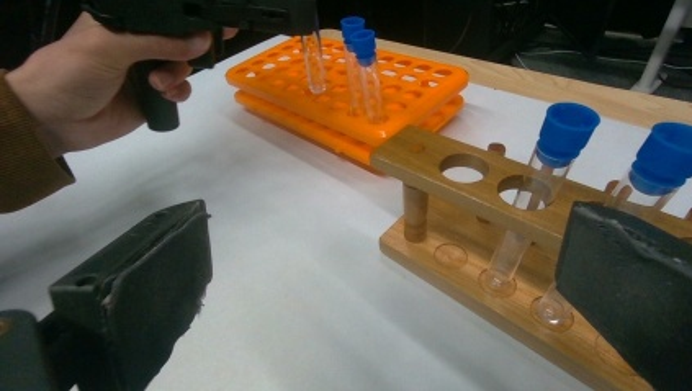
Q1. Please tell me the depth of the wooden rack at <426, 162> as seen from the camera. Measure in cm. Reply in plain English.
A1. In camera coordinates, the wooden rack at <426, 162> has a depth of 17.6 cm.

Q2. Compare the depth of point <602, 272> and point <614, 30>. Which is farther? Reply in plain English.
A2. Of point <602, 272> and point <614, 30>, the camera is farther from point <614, 30>.

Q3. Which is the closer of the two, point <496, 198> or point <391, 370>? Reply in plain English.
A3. Weighing point <496, 198> against point <391, 370> for camera distance, the nearer is point <496, 198>.

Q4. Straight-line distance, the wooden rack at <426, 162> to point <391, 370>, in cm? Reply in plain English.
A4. The distance of the wooden rack at <426, 162> from point <391, 370> is about 11.1 cm.

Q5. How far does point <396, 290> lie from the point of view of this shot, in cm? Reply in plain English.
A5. Relative to the camera, point <396, 290> sits at a depth of 22.3 cm.

